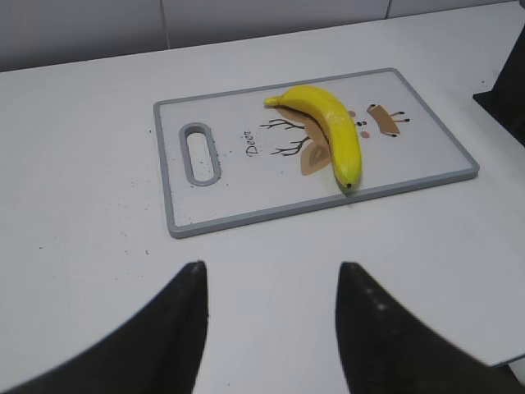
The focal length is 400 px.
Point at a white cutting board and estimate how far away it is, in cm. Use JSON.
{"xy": [261, 185], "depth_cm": 44.5}
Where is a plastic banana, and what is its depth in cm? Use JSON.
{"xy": [317, 103], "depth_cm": 49.2}
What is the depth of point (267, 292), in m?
0.367
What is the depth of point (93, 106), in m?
0.536
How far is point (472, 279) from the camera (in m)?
0.380
